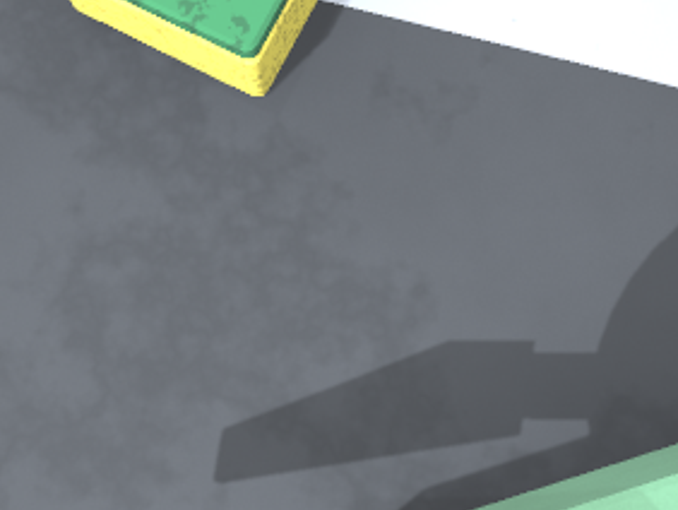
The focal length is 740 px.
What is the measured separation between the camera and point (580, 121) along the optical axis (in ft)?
0.635

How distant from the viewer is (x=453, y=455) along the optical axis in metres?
0.178

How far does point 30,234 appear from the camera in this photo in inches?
7.36

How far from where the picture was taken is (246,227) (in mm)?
188

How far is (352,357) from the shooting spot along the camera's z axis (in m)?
0.182

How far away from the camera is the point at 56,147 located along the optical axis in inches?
7.54

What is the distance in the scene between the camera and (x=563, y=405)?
0.180 m

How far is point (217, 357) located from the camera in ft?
0.596

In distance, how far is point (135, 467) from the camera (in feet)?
0.578
